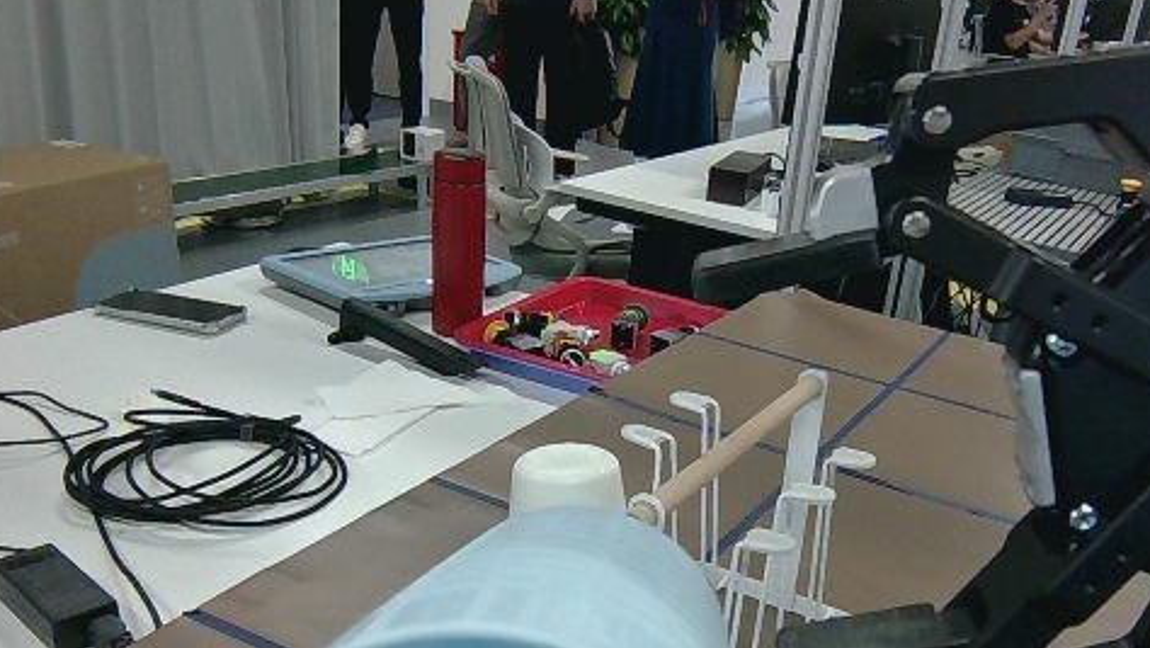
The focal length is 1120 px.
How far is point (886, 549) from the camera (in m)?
0.891
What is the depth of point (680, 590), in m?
0.193
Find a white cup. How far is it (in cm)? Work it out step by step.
Position in the image: (566, 472)
Opposite edges: (513, 481), (619, 473)
Span in the image = sqrt((619 - 513)^2 + (481 - 473)^2) = 106 px
Actual span: about 5.7 cm
Depth = focal length * actual span / span in the image = 1120 * 5.7 / 106 = 60.2 cm
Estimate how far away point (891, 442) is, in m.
1.081
